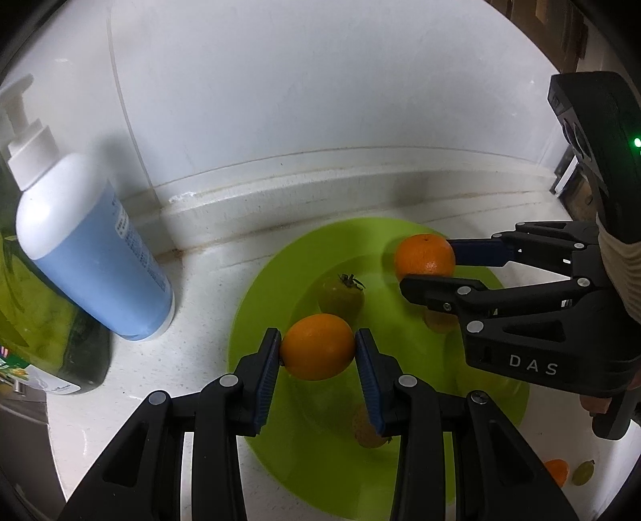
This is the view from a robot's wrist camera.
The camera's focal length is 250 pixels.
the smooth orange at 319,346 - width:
0.035 meters
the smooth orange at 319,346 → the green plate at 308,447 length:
0.064 meters
